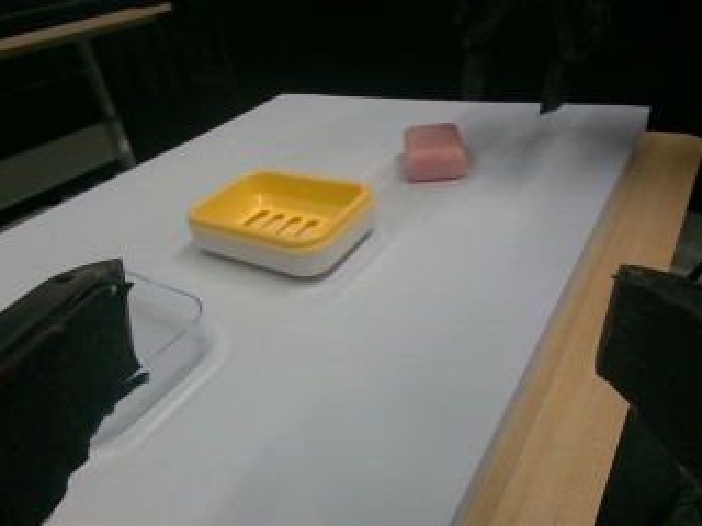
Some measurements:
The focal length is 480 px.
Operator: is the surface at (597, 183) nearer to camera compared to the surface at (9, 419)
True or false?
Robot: False
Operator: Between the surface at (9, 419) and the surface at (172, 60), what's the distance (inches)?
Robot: 81.4in
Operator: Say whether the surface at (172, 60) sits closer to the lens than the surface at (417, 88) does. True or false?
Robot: False
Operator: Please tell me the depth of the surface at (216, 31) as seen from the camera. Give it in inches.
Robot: 65.2in
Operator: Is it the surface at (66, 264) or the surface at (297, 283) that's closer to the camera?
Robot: The surface at (297, 283)
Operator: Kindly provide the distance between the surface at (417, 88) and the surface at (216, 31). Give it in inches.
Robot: 32.7in
